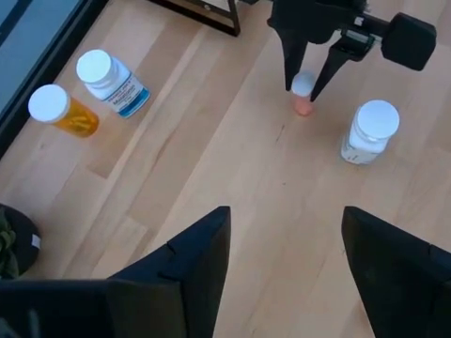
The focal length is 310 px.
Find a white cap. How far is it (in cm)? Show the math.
Location: (50, 99)
Edge pixels: (28, 103), (69, 103)
Span in pixels = 69 - 28 = 41 px
True span ~ 4.7 cm
Distance = focal length * true span / span in pixels = 310 * 4.7 / 41 = 35.5 cm
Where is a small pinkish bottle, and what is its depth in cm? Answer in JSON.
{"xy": [304, 80], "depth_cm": 32.3}
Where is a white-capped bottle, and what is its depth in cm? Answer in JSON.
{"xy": [375, 123], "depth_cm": 28.5}
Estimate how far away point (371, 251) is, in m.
0.082
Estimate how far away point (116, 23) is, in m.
0.429
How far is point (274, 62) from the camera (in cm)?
39.8
